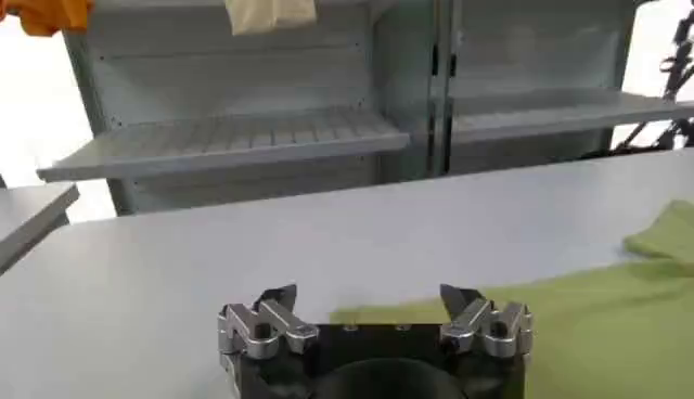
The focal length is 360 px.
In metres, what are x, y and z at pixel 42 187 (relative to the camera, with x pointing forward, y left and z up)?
(0.541, 0.466, 0.026)

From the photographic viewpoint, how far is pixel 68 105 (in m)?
1.196

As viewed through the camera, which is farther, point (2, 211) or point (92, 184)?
point (92, 184)

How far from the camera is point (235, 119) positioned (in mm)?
1170

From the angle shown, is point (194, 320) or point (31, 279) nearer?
point (194, 320)

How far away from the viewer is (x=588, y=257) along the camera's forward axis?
0.323 m

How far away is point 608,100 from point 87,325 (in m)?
1.535

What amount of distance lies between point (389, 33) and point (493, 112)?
1.370ft

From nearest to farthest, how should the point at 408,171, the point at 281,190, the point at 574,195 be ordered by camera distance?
the point at 574,195
the point at 408,171
the point at 281,190

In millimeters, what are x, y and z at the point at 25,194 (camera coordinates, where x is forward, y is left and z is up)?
(516, 469, 14)

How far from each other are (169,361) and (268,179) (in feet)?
3.524

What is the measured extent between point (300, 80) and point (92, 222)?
3.001 ft

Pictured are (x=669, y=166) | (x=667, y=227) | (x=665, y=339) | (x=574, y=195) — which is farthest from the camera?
(x=669, y=166)

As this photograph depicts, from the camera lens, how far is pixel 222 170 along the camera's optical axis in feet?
4.054

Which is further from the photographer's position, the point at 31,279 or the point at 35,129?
the point at 35,129

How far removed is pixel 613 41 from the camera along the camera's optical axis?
4.484 ft

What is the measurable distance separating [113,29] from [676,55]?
2.025m

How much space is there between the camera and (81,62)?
1.056 m

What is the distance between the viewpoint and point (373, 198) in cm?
45.7

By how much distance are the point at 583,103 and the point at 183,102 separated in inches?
52.81

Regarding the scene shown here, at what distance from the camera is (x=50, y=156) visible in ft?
4.203

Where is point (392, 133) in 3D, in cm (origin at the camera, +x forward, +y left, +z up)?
(97.9, -12.0, 19.1)

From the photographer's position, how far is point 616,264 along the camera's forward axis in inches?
12.33
